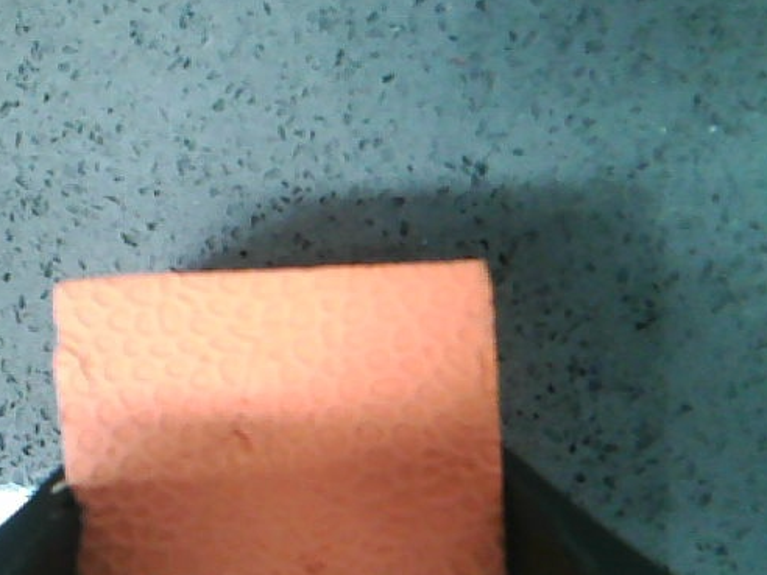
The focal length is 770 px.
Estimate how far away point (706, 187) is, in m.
0.16
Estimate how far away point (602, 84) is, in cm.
16.4
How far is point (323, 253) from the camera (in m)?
0.17
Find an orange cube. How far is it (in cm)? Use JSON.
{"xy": [278, 413], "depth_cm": 10.0}
